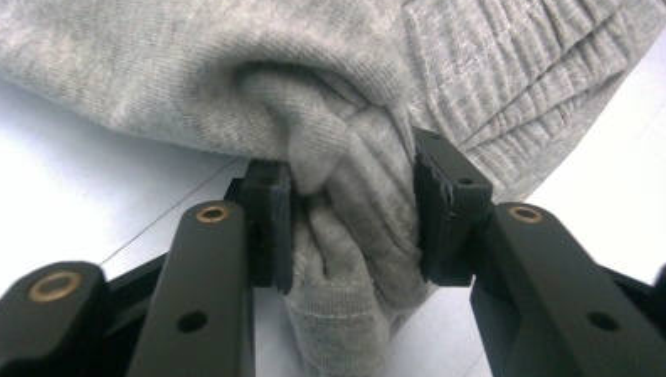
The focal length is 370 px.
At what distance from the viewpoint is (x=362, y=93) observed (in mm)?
73

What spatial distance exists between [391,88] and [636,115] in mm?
130

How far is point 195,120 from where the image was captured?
74mm

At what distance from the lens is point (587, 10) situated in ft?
0.341

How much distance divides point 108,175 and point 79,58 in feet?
0.105

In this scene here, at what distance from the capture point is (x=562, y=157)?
0.426 feet

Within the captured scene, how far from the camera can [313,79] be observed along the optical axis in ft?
0.238

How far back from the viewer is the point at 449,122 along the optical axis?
9.6cm

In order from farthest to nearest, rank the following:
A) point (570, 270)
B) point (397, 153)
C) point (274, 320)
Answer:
point (274, 320), point (397, 153), point (570, 270)

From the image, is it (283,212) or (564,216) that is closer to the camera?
(283,212)

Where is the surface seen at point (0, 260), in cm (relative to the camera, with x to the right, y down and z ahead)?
(-8.2, 1.8, 8.8)

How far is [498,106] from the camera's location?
0.098m

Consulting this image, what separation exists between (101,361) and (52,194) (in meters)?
0.061

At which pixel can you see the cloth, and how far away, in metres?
(221, 68), 0.069 metres

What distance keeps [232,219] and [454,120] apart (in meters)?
0.062

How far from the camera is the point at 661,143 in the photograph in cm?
14.5

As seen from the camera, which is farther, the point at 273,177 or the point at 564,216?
the point at 564,216

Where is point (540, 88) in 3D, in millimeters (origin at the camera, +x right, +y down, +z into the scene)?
(59, -28, 105)
